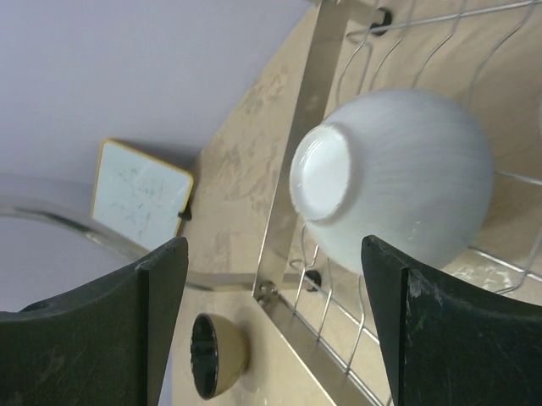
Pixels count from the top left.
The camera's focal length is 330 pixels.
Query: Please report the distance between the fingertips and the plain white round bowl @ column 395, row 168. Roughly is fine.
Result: About 0.07 meters.
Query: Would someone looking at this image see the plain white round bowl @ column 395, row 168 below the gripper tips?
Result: No.
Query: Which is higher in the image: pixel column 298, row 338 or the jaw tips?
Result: The jaw tips.
